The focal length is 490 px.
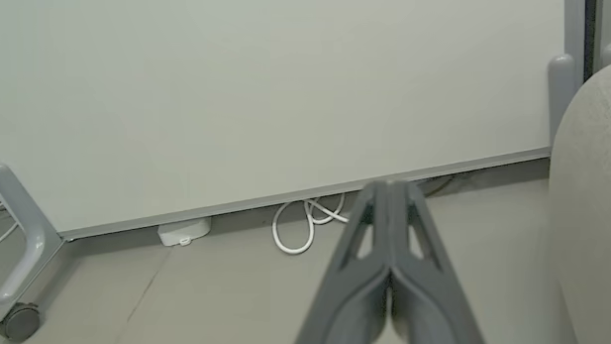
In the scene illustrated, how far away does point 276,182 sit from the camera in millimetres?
885

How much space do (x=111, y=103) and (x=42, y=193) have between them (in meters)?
0.26

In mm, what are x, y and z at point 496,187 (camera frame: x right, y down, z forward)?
(349, 29, 848)

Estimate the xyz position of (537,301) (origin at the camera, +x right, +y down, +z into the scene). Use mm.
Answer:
(320, 182, 630)

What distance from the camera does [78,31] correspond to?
2.539 feet

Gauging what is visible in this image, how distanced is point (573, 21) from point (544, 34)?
4.5cm

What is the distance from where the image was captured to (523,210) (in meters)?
0.78

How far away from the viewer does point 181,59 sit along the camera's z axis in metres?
0.78

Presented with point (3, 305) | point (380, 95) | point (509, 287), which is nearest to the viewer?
point (509, 287)

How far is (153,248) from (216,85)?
0.40 meters

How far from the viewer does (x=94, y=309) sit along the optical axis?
0.92 meters

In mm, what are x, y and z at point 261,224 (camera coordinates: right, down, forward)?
(-83, 103, 978)

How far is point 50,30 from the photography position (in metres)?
0.78

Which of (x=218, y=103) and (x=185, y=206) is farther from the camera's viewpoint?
(x=185, y=206)

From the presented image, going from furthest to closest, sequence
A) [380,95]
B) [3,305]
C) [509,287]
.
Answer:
[3,305] > [380,95] > [509,287]

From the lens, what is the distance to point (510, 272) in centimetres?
68.5

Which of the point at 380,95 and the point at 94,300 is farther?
the point at 94,300

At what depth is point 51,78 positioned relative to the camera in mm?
826

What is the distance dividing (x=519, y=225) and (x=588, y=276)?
15.91 inches

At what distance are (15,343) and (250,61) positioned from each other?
2.072 ft

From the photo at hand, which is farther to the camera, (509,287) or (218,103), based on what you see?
(218,103)

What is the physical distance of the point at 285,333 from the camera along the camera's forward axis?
73.2 cm

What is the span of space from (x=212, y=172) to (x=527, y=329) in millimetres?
575
